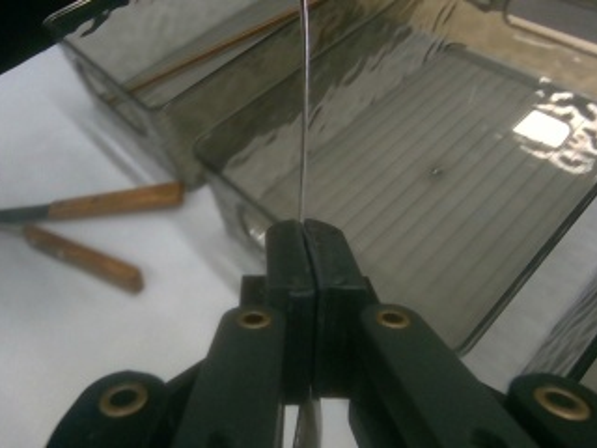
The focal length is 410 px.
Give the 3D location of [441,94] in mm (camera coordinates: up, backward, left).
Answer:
(100, -322, -109)

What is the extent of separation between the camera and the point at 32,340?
22.9 cm

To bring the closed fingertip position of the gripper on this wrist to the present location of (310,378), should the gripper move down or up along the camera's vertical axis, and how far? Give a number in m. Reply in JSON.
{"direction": "down", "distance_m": 0.023}

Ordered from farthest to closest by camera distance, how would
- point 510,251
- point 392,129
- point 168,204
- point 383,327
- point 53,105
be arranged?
point 53,105 > point 392,129 > point 168,204 > point 510,251 > point 383,327

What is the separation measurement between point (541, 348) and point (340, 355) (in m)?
0.183

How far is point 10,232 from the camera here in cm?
27.2

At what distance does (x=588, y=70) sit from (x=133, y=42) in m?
0.350

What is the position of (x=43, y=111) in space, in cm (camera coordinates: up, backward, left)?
(10.1, -34.1, 22.7)

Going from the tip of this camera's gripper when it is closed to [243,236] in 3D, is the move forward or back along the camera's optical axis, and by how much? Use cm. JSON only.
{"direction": "forward", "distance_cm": 12.2}

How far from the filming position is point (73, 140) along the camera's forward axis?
0.318 meters

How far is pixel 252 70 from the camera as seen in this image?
254mm

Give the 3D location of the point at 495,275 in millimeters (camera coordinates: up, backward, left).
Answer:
(-29, -238, -110)

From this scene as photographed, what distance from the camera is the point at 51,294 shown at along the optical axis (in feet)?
0.803

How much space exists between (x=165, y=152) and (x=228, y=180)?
88 millimetres

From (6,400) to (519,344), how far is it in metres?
0.278

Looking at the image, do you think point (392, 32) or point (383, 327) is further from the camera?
point (392, 32)

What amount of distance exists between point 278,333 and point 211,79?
202 mm

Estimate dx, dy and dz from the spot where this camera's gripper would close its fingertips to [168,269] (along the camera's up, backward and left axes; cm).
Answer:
(-2.2, -13.8, 8.2)

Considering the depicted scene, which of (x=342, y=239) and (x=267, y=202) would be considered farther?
(x=267, y=202)

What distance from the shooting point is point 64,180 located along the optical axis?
296 millimetres

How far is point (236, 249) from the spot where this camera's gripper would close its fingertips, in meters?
0.150

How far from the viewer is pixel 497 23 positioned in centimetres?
31.9

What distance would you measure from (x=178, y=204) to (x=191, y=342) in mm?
99

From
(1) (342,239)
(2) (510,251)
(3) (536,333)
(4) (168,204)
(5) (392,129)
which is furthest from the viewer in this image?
(5) (392,129)

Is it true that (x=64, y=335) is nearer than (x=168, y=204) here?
Yes

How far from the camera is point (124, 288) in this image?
24.5cm

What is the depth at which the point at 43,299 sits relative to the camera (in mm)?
243
